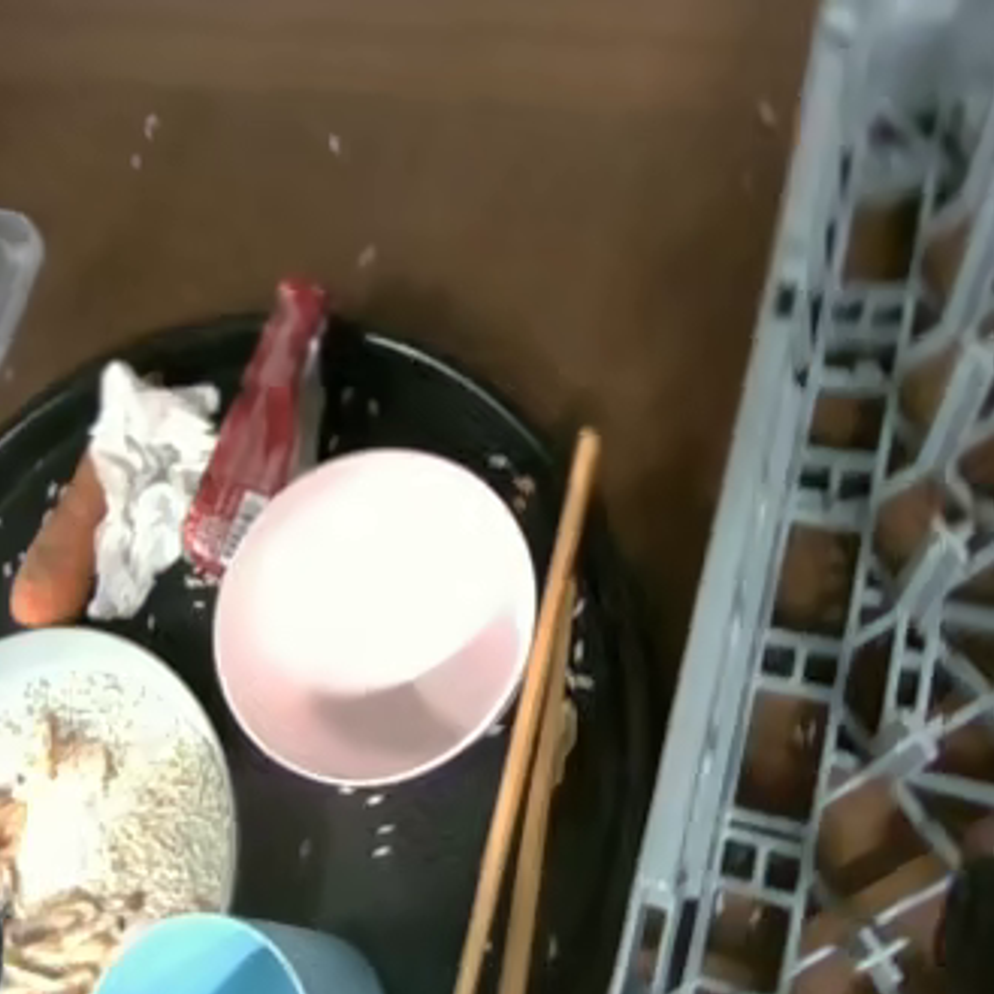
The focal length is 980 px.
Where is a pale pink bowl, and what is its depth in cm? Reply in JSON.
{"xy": [379, 587], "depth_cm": 38.9}
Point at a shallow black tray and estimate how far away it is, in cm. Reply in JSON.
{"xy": [385, 901], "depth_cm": 35.8}
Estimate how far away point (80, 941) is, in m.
0.377
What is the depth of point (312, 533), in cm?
37.3
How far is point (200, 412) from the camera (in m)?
0.423
